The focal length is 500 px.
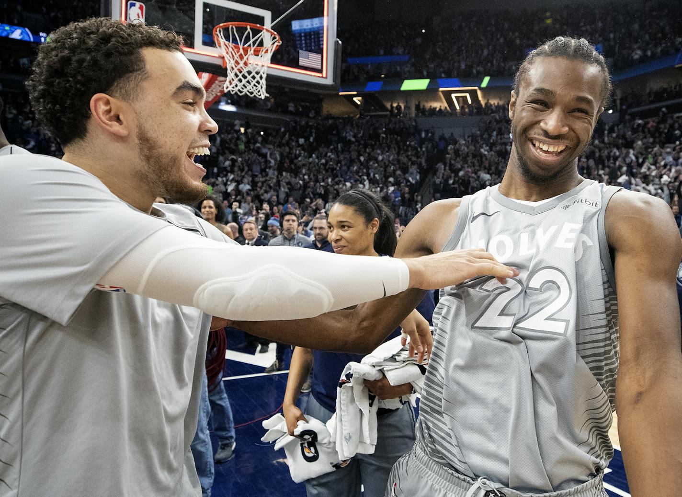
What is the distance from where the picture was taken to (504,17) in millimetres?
24109

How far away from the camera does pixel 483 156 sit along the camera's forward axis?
19719 millimetres

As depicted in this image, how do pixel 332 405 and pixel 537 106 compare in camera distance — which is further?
pixel 332 405

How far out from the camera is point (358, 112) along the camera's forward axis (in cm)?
2600

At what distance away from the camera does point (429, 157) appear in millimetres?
21000

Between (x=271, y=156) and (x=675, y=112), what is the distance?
48.9 feet

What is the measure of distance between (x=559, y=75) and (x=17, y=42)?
71.2 feet

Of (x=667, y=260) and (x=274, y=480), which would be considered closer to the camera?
(x=667, y=260)

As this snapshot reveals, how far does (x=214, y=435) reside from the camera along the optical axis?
461 centimetres

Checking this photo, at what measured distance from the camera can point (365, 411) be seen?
7.44ft

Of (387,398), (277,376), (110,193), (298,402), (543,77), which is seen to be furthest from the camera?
(277,376)

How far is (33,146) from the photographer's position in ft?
52.6

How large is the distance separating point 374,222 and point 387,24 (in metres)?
25.1

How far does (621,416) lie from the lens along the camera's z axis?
1.18 meters

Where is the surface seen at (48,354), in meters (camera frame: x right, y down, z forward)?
(-0.67, 0.24, 1.15)

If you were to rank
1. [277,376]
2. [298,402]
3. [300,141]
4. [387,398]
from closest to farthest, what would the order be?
[387,398]
[298,402]
[277,376]
[300,141]

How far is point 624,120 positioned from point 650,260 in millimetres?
21145

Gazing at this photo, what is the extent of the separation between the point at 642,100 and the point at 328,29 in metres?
17.4

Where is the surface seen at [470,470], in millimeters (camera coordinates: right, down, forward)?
(352, 604, 1362)

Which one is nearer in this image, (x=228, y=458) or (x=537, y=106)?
(x=537, y=106)

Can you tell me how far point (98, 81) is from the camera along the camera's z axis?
137 centimetres

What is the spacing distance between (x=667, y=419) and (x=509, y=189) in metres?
0.76

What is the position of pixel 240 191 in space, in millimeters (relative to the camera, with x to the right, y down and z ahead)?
(-3254, -1833, 16250)
